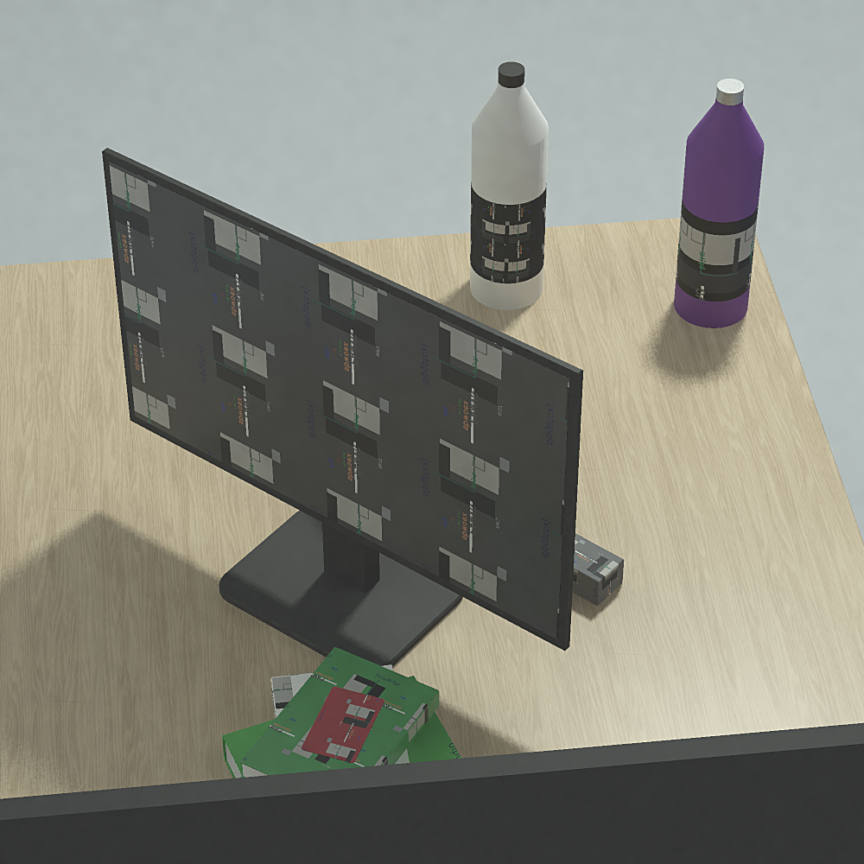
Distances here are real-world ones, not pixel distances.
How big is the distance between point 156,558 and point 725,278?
748 millimetres

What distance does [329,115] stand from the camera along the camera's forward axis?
4.824 metres

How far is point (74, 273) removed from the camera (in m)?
3.091

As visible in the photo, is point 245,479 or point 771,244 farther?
point 771,244

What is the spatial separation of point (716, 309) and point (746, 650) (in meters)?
0.526

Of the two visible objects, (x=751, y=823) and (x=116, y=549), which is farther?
(x=116, y=549)

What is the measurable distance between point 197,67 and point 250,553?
2404mm

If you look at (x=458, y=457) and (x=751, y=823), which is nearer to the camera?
(x=751, y=823)

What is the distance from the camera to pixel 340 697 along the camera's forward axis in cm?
245.7

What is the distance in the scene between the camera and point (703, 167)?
2868mm

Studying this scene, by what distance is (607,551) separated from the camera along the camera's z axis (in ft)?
8.770

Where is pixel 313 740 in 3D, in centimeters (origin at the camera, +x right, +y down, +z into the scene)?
(-11.3, 29.2, 241.6)

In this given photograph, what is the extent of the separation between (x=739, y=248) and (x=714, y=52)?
6.972ft

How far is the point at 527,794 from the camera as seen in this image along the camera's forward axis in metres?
1.868

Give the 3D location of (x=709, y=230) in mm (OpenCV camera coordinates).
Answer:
(318, -231, 2918)

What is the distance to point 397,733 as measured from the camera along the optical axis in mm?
2424

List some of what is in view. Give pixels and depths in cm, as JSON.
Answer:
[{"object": "card", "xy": [343, 724], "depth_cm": 243.1}]

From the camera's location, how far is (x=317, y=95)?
487.5 centimetres
